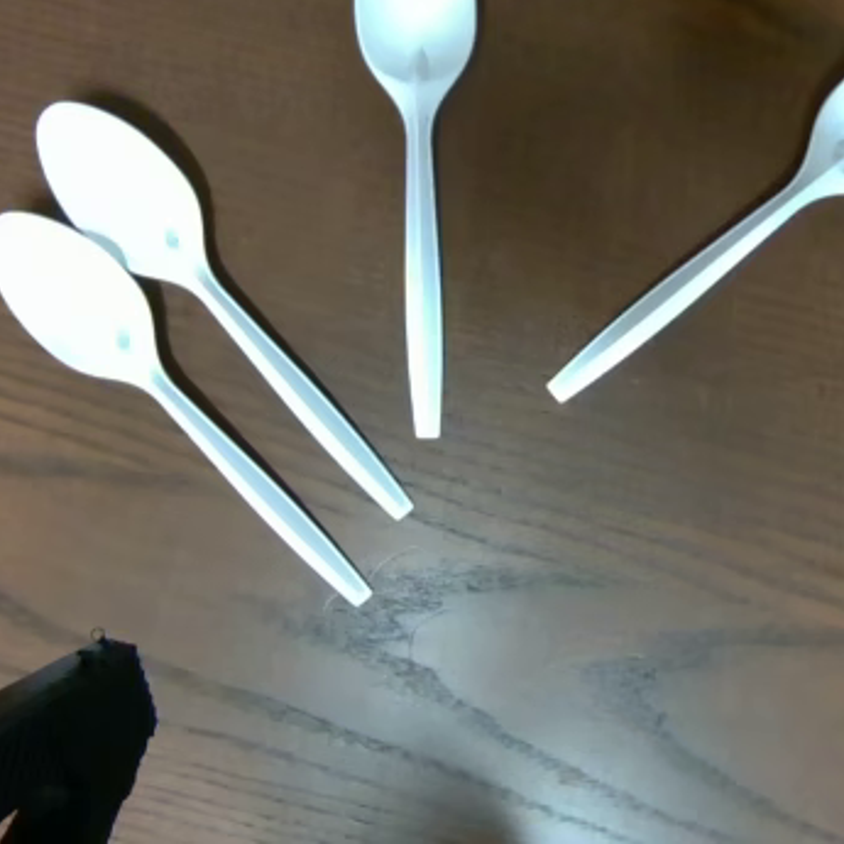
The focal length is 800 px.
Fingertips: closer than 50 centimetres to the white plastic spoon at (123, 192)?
Yes.

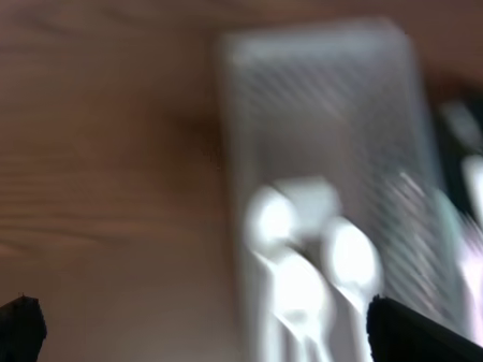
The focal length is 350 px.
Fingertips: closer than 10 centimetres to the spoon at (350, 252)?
No.

